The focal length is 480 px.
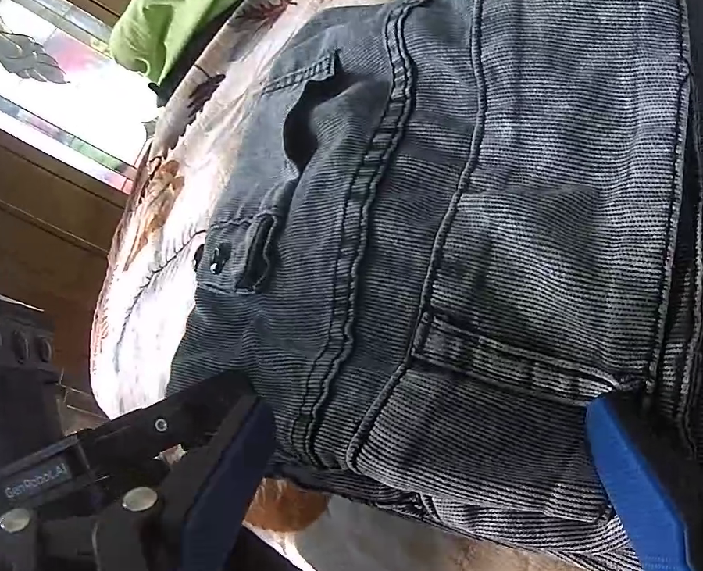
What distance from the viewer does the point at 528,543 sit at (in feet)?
0.339

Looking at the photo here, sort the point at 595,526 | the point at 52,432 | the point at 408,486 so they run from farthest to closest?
1. the point at 52,432
2. the point at 408,486
3. the point at 595,526

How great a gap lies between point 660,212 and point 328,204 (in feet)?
0.345

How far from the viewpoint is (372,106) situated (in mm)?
167

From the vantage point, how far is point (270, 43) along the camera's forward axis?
500 millimetres

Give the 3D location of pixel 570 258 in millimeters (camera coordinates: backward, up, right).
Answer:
(-111, 6, 55)

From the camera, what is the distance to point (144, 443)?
0.524ft

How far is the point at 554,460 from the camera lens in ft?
0.330

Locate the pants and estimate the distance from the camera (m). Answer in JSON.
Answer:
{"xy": [494, 218], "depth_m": 0.127}

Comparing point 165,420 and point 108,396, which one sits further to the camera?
point 108,396

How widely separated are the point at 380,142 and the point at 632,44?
3.48 inches

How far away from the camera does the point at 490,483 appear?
4.13 inches

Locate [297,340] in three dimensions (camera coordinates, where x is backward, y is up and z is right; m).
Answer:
(-0.157, -0.018, -0.018)

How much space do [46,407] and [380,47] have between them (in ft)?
0.798

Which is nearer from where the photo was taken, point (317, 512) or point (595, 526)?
point (595, 526)

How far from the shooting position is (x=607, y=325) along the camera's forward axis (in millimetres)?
101

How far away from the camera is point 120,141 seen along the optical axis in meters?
1.028

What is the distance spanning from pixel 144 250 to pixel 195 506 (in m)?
0.480
